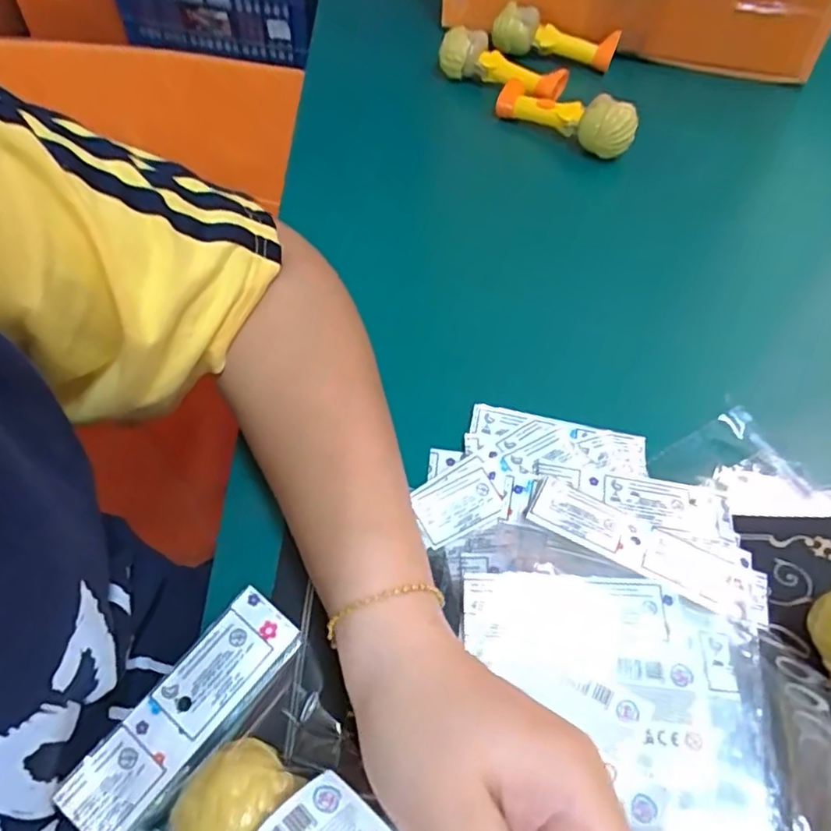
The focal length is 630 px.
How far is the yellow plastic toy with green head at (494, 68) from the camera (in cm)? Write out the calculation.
Opposite edges: (438, 48), (568, 75)
True size ≈ 12.2 cm
Apparent size = √((568 − 438)² + (75 − 48)²) = 133 px
Distance from the camera = focal length × true size ÷ apparent size = 630 × 12.2 ÷ 133 = 57.8 cm
